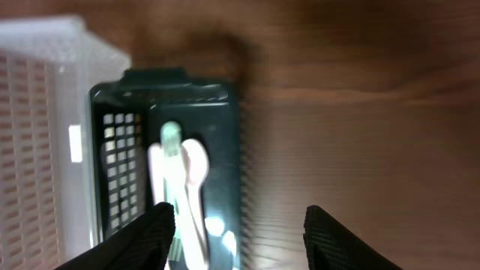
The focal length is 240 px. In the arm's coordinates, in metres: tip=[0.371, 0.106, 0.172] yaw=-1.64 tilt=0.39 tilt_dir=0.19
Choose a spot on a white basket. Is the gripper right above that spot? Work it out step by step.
White basket: at (57, 60)
Going straight down, the gripper lands at: (256, 155)
Offset right in the image ≈ -0.243 m
Offset up in the image ≈ 0.114 m
Image right, in the arm's axes = (cos(yaw), sin(yaw)) = (cos(-1.64), sin(-1.64)) = (-0.069, -0.998)
Image up, in the arm's axes = (-sin(yaw), cos(yaw)) = (0.998, -0.069)
Move = offset right · image right + offset up · image up = -0.243 · (-0.069, -0.998) + 0.114 · (0.998, -0.069) = (0.131, 0.235) m
New position = tip + move = (0.371, 0.106) + (0.131, 0.235) = (0.502, 0.341) m
Distance to move = √(0.131² + 0.235²) = 0.269 m
Lined up (within 0.02 m)? 0.269 ≥ 0.02, so no
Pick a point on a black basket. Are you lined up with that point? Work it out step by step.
Black basket: at (122, 112)
Going straight down, the gripper lands at: (256, 155)
Offset right in the image ≈ -0.131 m
Offset up in the image ≈ 0.048 m
Image right, in the arm's axes = (cos(yaw), sin(yaw)) = (cos(-1.64), sin(-1.64)) = (-0.069, -0.998)
Image up, in the arm's axes = (-sin(yaw), cos(yaw)) = (0.998, -0.069)
Move = offset right · image right + offset up · image up = -0.131 · (-0.069, -0.998) + 0.048 · (0.998, -0.069) = (0.057, 0.127) m
New position = tip + move = (0.371, 0.106) + (0.057, 0.127) = (0.428, 0.233) m
Distance to move = √(0.057² + 0.127²) = 0.139 m
Lined up (within 0.02 m)? 0.139 ≥ 0.02, so no
